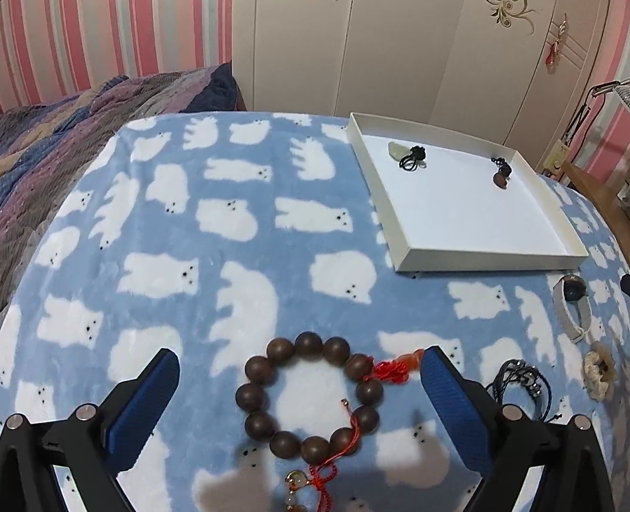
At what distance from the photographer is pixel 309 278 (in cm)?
23.8

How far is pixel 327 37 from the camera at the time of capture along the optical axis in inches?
32.16

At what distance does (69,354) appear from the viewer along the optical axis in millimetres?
159

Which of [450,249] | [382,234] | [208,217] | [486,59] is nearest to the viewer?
[450,249]

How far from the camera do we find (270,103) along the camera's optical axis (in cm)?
101.9

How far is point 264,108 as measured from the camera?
1.033 metres

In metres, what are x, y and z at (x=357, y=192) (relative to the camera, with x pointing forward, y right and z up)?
(0.312, 0.047, 0.068)

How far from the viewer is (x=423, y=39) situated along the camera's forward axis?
79.7 centimetres

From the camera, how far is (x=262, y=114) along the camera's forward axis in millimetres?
392

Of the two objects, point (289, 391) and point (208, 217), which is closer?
point (289, 391)

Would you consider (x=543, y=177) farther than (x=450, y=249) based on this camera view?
Yes

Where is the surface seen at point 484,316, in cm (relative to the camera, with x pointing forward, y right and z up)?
(24.0, 15.9, -5.5)

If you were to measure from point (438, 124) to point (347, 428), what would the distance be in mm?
1237

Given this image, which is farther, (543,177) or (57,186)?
(57,186)

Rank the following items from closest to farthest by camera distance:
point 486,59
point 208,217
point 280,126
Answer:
point 208,217, point 280,126, point 486,59

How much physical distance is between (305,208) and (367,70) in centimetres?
91.8

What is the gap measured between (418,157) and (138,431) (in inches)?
15.52

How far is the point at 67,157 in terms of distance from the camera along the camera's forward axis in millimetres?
628

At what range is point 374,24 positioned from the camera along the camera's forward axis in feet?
2.523

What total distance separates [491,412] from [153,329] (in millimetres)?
210

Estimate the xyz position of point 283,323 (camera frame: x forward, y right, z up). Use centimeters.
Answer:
(21.0, -2.2, -4.9)

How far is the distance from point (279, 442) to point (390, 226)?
0.654 ft

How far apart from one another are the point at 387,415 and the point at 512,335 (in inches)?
6.05
